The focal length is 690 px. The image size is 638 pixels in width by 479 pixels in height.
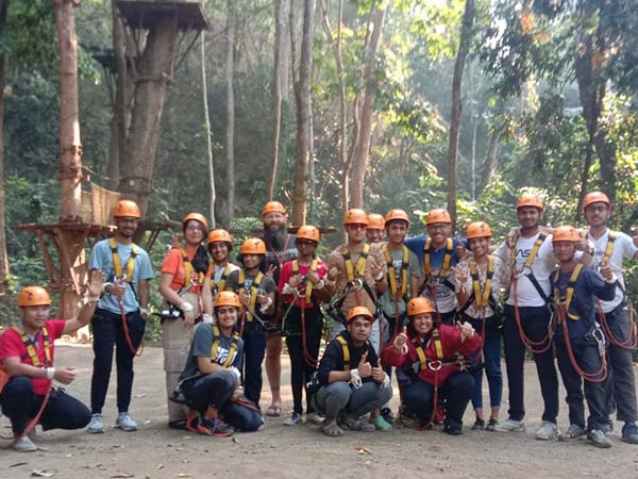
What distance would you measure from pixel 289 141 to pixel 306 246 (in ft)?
61.8

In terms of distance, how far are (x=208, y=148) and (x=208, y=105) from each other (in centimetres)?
571

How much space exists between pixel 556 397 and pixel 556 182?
9800 mm

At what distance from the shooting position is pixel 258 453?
5.20 meters

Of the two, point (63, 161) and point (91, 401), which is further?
point (63, 161)

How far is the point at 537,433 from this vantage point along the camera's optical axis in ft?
19.6

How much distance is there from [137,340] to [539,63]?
32.8 ft

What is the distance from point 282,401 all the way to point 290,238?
6.97 feet

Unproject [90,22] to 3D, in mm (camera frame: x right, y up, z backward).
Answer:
(-8352, 7924, -25156)

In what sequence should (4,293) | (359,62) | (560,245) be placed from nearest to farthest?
(560,245)
(4,293)
(359,62)

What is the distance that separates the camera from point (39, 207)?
19.5 metres

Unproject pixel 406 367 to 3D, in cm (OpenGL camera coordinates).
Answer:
(78, -115, -614)

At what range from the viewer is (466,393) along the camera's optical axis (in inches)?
233

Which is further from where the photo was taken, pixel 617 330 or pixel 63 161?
pixel 63 161

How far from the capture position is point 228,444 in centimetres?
554

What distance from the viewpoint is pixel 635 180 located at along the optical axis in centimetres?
1413

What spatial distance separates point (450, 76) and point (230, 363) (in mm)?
31552

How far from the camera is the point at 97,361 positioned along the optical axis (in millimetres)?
5895

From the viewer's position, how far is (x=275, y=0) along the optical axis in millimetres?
19859

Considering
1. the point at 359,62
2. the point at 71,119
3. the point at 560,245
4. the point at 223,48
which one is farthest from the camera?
the point at 223,48

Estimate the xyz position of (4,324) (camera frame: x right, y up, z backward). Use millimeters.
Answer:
(-6200, -1668, -13555)

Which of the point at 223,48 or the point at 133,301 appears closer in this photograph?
the point at 133,301

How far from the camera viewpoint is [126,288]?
5.91 meters
